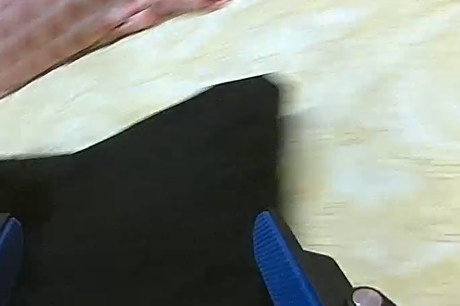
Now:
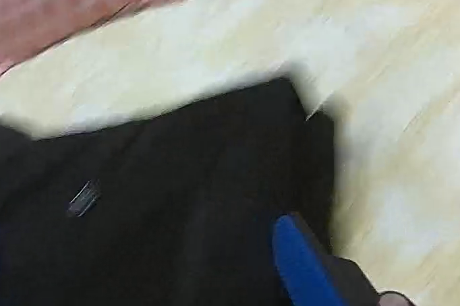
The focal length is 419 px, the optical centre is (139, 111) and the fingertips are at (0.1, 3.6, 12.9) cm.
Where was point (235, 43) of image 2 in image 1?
[203, 56]
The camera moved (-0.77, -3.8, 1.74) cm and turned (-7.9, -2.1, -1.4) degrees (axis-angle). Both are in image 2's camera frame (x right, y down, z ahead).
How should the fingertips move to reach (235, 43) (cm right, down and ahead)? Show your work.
In image 1: (203, 56)
Lens distortion: small
With the camera's turn undone = (203, 56) rotated by (7.9, 2.1, 1.4) degrees = (223, -3)
Disparity in y = -3 - 43 = -46 px
Pixels from centre = -3 - 111 = -114 px
Depth = (focal length * move down - pixels from centre * move ahead) / disparity = (419 * (-3.8) - (-114) * 1.74) / (-46) = (-1592.2 - (-198.36)) / (-46) = -1393.84 / (-46) = 30.3 cm
Right of the camera ≈ 7.1 cm
Down from the camera ≈ -5.1 cm
Offset = (right, down, depth) - fingertips = (7.1, -5.1, 30.3) - (0.1, 3.6, 12.9) = (7.0, -8.7, 17.4) cm
Is that point where the fingertips would close? no
